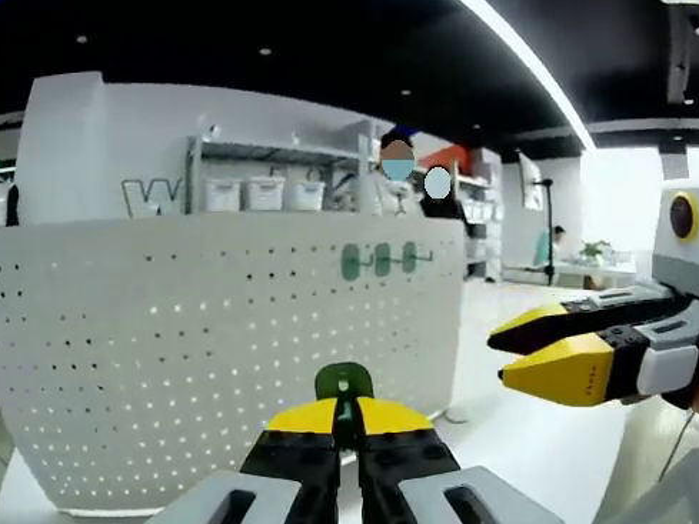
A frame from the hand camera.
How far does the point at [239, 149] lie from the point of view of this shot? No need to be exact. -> 2.3 metres
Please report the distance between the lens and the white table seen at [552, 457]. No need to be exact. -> 0.3 metres
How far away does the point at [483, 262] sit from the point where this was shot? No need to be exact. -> 4.3 metres
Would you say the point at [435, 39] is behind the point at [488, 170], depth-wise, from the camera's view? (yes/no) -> No
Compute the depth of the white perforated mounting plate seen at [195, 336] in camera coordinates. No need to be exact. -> 0.3 metres
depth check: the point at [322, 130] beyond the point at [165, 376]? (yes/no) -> Yes
